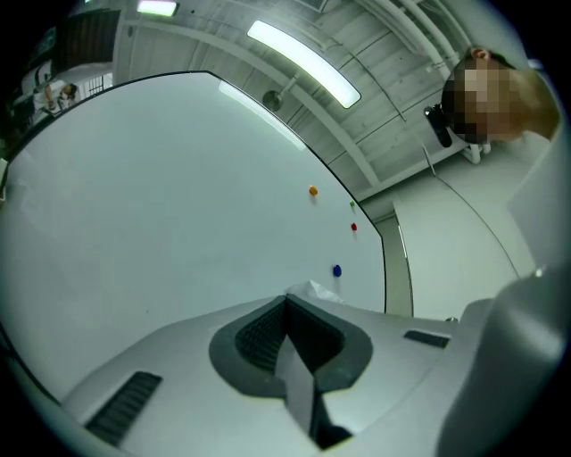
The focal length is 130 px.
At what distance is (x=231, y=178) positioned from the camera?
239 mm

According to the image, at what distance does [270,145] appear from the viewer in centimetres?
35.3

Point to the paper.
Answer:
(314,290)

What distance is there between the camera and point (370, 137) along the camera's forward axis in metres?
1.243

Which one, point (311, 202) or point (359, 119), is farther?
point (359, 119)

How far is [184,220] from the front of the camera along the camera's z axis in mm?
166

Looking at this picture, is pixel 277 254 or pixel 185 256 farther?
pixel 277 254

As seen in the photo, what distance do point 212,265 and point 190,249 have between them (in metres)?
0.038

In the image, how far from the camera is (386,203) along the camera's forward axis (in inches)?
60.14

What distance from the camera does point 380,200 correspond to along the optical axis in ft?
5.212

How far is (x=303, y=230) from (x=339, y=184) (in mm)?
374

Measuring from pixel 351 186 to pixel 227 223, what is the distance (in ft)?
6.782

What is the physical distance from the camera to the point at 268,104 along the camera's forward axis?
966mm

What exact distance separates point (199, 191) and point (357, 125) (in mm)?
1763

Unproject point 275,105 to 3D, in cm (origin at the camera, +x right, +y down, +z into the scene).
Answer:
(-9.1, -111.0, 97.0)

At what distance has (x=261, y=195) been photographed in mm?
270

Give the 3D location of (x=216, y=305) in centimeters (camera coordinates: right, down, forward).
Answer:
(-9.2, 10.4, 15.4)

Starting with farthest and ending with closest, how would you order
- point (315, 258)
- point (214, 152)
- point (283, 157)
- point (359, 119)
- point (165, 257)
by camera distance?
1. point (359, 119)
2. point (283, 157)
3. point (315, 258)
4. point (214, 152)
5. point (165, 257)
